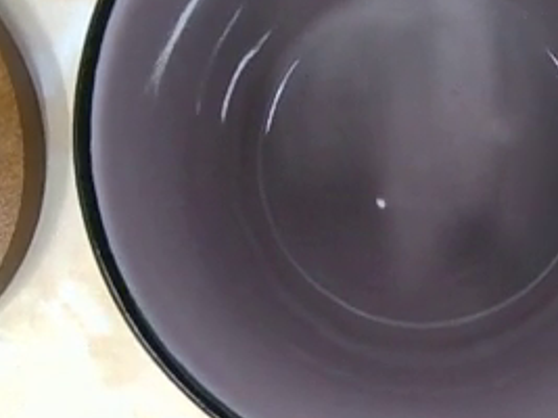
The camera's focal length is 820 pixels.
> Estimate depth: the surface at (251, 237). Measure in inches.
5.2
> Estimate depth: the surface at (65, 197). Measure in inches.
8.2
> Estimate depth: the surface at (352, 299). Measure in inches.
5.4
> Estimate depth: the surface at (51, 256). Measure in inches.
8.2
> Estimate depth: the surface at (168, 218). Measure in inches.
4.6
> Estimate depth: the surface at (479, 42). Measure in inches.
5.2
